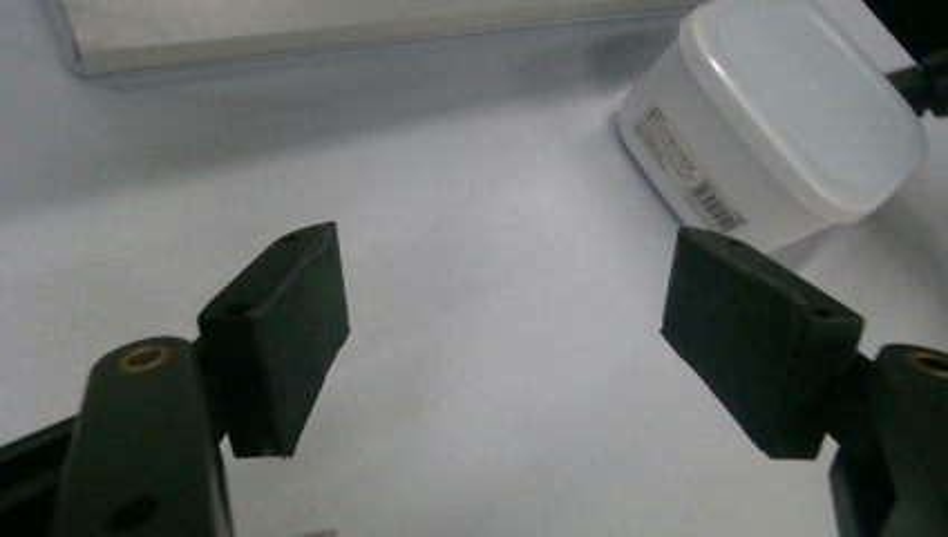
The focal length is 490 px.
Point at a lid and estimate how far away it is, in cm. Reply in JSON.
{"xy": [814, 108], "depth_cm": 21.5}
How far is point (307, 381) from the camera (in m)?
0.088
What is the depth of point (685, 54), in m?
0.209
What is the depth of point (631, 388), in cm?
19.8
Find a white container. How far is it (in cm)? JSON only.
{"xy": [774, 135], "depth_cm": 19.8}
